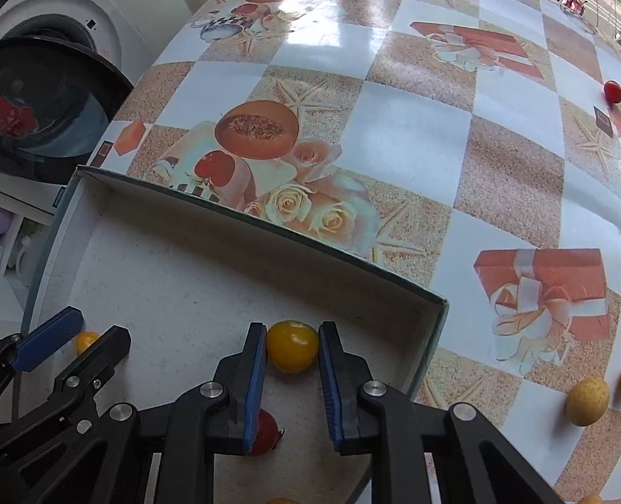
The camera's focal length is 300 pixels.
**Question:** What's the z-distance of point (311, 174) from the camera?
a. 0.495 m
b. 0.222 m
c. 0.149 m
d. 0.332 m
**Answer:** c

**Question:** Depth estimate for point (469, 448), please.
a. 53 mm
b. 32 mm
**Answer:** a

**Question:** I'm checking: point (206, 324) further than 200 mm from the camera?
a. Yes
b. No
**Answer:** b

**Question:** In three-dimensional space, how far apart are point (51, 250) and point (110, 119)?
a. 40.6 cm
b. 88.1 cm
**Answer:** a

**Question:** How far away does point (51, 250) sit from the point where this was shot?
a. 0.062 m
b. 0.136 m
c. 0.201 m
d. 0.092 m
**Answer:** b

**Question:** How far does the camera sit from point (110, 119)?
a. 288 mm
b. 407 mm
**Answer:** b

